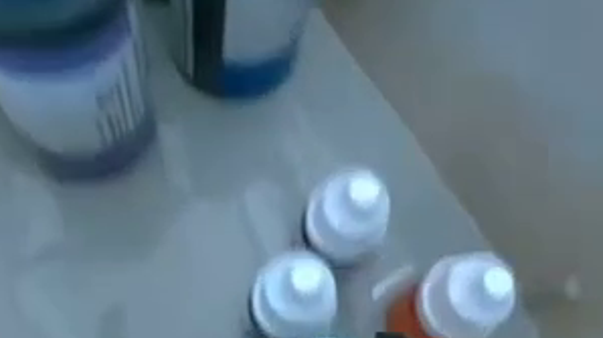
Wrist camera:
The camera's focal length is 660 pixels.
Distance between the surface at [251, 94] and the surface at [108, 179] please
Options: 3 in | 2 in | 5 in | 1 in
-> 2 in
How far are the surface at [322, 233] and the surface at [389, 67] from each other? A rough figure will do.
-> 2 in
Where along the depth axis is the surface at [31, 65], counting from the camera?
Options: 3 in | 4 in
-> 4 in
The surface at [389, 67]: how much farther than the surface at [411, 308]? A rough figure will do.
-> 1 in
Taking 10 in as the threshold, is the surface at [108, 179] beyond it from the camera?
Options: Yes | No
-> No
Tell me the distance between the surface at [31, 65] and the surface at [411, 308].
Options: 4 in | 6 in
-> 4 in
How far is the surface at [322, 233] from where the picture was taken?
Options: 2 in | 11 in | 6 in | 4 in
-> 6 in
